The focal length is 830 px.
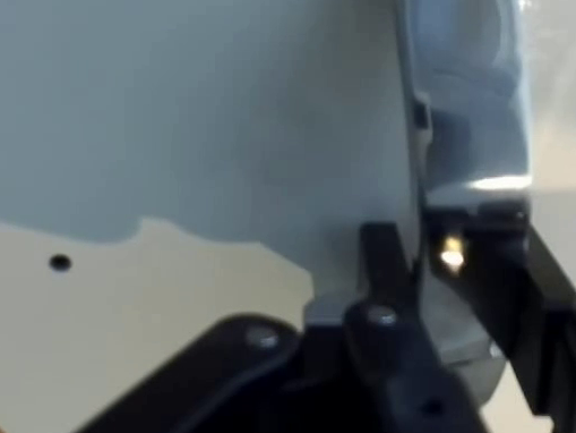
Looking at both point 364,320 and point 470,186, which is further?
point 470,186

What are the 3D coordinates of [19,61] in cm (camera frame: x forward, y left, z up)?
(14.8, 4.8, 2.8)

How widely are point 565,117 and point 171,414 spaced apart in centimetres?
10.4

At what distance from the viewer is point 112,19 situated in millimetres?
147

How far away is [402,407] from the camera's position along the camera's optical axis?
98mm

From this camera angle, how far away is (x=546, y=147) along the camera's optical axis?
169 mm

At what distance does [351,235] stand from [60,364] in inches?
2.75

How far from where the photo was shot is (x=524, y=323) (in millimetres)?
147

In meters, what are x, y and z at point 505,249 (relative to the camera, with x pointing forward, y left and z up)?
(0.152, -0.040, -0.006)

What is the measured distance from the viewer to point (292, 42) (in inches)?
6.00

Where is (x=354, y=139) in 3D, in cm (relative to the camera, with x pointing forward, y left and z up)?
(16.3, -1.3, 1.5)

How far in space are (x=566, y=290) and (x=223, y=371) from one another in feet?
0.202

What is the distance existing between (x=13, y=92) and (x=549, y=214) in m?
0.112

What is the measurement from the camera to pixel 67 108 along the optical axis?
15.4cm

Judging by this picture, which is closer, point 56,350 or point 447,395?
point 447,395

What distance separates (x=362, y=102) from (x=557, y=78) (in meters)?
0.039

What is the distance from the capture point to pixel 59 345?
0.181 metres

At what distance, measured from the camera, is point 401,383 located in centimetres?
10.3

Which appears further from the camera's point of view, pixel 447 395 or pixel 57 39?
pixel 57 39

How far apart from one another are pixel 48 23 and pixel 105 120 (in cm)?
2.1

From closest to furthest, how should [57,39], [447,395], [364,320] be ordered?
[447,395] → [364,320] → [57,39]

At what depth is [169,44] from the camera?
0.150m

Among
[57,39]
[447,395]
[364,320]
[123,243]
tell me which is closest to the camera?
[447,395]
